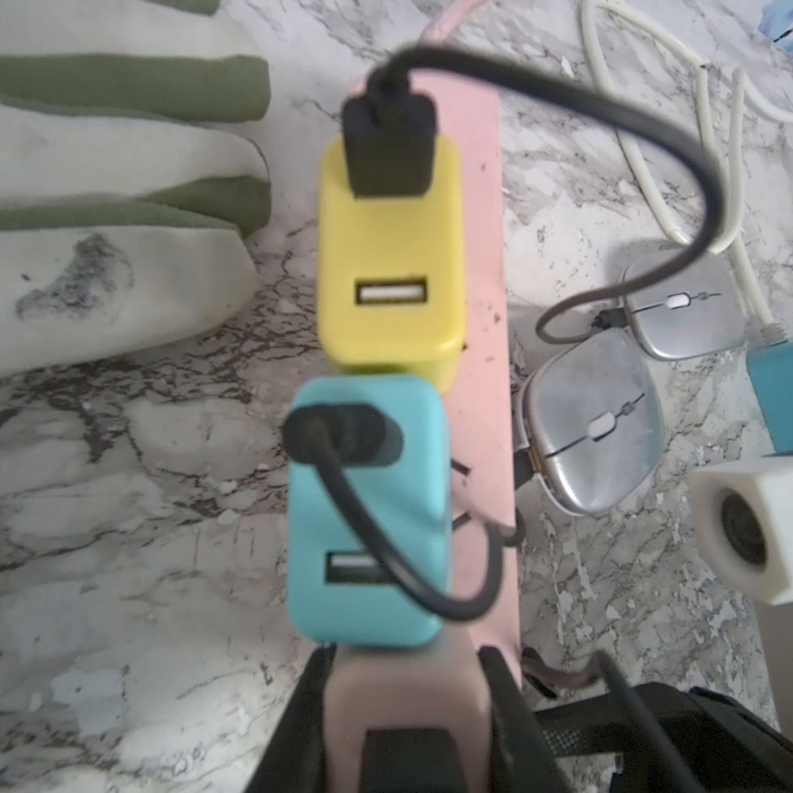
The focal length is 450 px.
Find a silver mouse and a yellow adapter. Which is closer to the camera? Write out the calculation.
Silver mouse: at (592, 429), depth ≈ 16.7 cm
Yellow adapter: at (390, 244), depth ≈ 7.5 cm
Depths: 7.5 < 16.7
Closer: yellow adapter
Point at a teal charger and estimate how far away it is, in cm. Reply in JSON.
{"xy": [345, 605], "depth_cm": 6.9}
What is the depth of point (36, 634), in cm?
11.0
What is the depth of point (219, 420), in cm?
13.9
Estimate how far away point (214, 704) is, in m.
0.125
